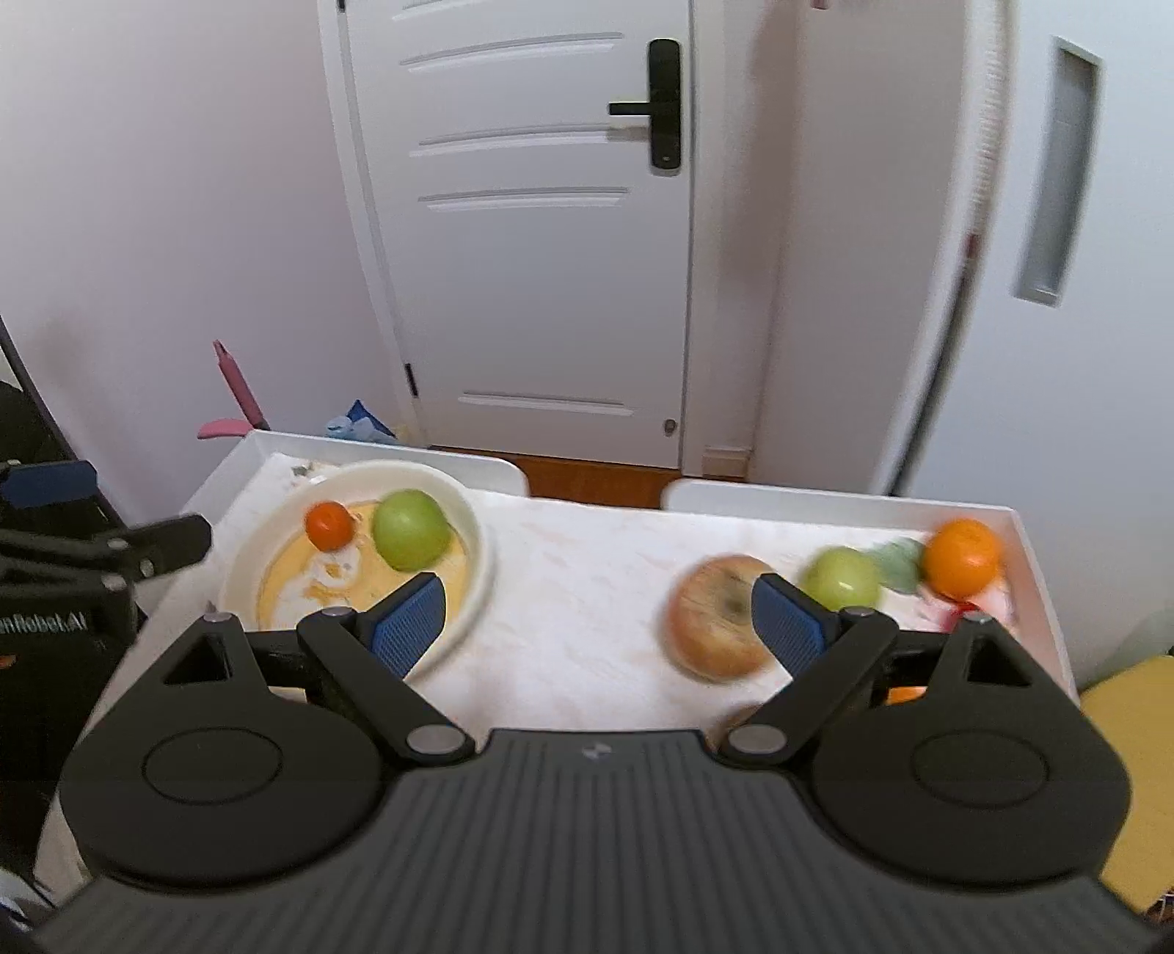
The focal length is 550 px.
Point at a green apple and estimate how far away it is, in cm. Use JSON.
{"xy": [409, 528], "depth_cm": 33.2}
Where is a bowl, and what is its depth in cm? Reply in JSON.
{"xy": [365, 481], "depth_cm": 40.0}
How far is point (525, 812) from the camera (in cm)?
4.5
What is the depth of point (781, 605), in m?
0.114
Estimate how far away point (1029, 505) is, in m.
0.407
